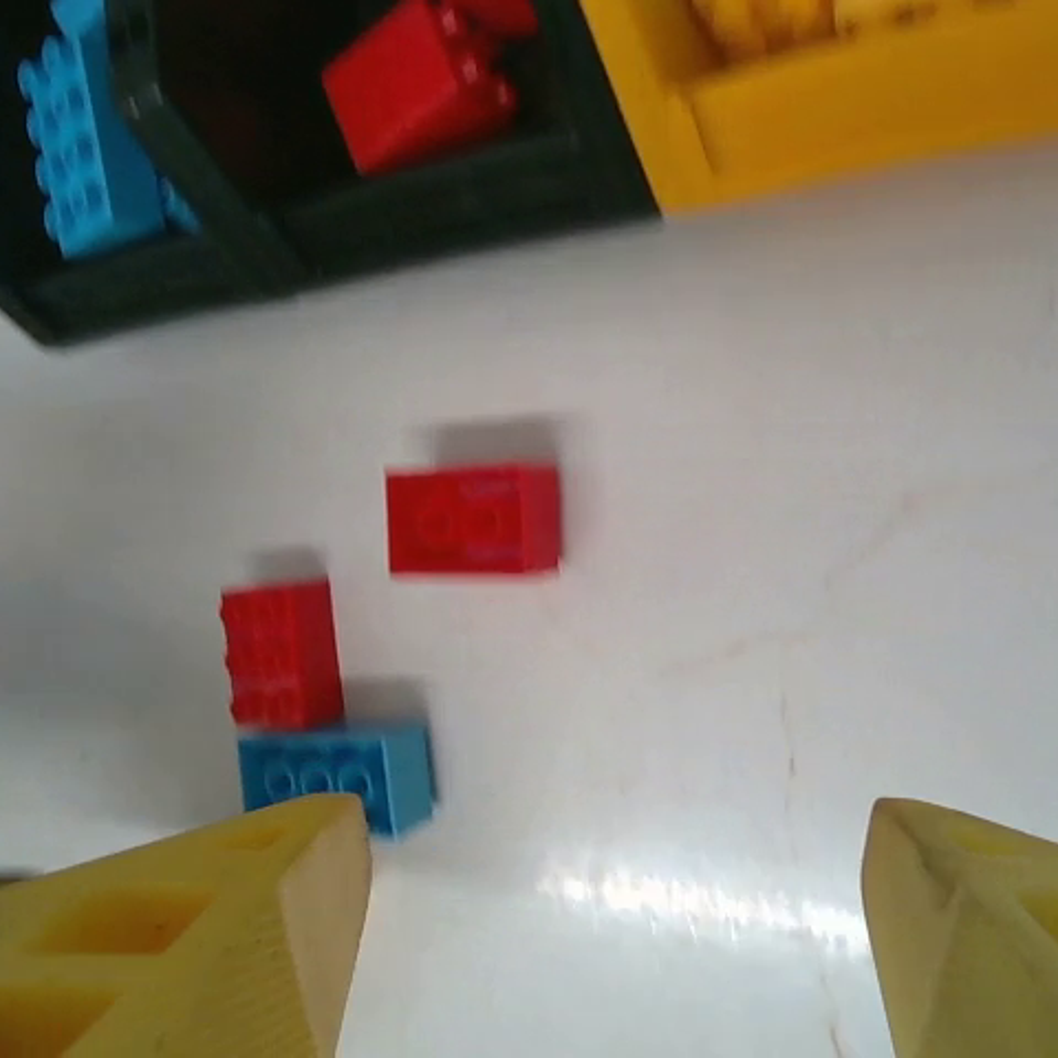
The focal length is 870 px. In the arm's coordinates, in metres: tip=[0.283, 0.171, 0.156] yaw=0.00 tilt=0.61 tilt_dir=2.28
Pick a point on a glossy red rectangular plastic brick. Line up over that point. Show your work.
Glossy red rectangular plastic brick: at (283, 644)
Spot straight below the gripper: (845, 651)
Error right in the picture ~ -0.176 m
Error up in the picture ~ -0.008 m
Picture right, in the arm's axes = (cos(yaw), sin(yaw)) = (cos(0.00), sin(0.00)) = (1.000, 0.000)
Picture up, in the arm's axes = (-sin(yaw), cos(yaw)) = (0.000, 1.000)
Move = error right * picture right + error up * picture up = -0.176 * (1.000, 0.000) + (-0.008) * (0.000, 1.000) = (-0.176, -0.008) m
Target = tip + move = (0.283, 0.171) + (-0.176, -0.008) = (0.107, 0.163) m
Distance to move = sqrt((-0.176)**2 + (-0.008)**2) = 0.176 m
Lined up before moving (within 0.02 m)? 0.176 >= 0.02, so no
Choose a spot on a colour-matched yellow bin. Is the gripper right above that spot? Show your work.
Colour-matched yellow bin: at (913, 78)
Spot straight below the gripper: (845, 651)
Error right in the picture ~ 0.021 m
Error up in the picture ~ 0.124 m
Picture right, in the arm's axes = (cos(yaw), sin(yaw)) = (cos(0.00), sin(0.00)) = (1.000, 0.000)
Picture up, in the arm's axes = (-sin(yaw), cos(yaw)) = (0.000, 1.000)
Move = error right * picture right + error up * picture up = 0.021 * (1.000, 0.000) + 0.124 * (0.000, 1.000) = (0.021, 0.124) m
Target = tip + move = (0.283, 0.171) + (0.021, 0.124) = (0.304, 0.295) m
Distance to move = sqrt(0.021**2 + 0.124**2) = 0.126 m
Lined up (within 0.02 m)? 0.126 >= 0.02, so no
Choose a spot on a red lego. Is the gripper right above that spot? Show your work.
Red lego: at (468, 519)
Spot straight below the gripper: (845, 651)
Error right in the picture ~ -0.101 m
Error up in the picture ~ 0.034 m
Picture right, in the arm's axes = (cos(yaw), sin(yaw)) = (cos(0.00), sin(0.00)) = (1.000, 0.000)
Picture up, in the arm's axes = (-sin(yaw), cos(yaw)) = (0.000, 1.000)
Move = error right * picture right + error up * picture up = -0.101 * (1.000, 0.000) + 0.034 * (0.000, 1.000) = (-0.101, 0.034) m
Target = tip + move = (0.283, 0.171) + (-0.101, 0.034) = (0.182, 0.205) m
Distance to move = sqrt((-0.101)**2 + 0.034**2) = 0.107 m
Lined up (within 0.02 m)? 0.107 >= 0.02, so no
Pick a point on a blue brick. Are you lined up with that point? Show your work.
Blue brick: at (380, 761)
Spot straight below the gripper: (845, 651)
Error right in the picture ~ -0.136 m
Error up in the picture ~ -0.041 m
Picture right, in the arm's axes = (cos(yaw), sin(yaw)) = (cos(0.00), sin(0.00)) = (1.000, 0.000)
Picture up, in the arm's axes = (-sin(yaw), cos(yaw)) = (0.000, 1.000)
Move = error right * picture right + error up * picture up = -0.136 * (1.000, 0.000) + (-0.041) * (0.000, 1.000) = (-0.136, -0.041) m
Target = tip + move = (0.283, 0.171) + (-0.136, -0.041) = (0.147, 0.130) m
Distance to move = sqrt((-0.136)**2 + (-0.041)**2) = 0.142 m
Lined up (within 0.02 m)? 0.142 >= 0.02, so no
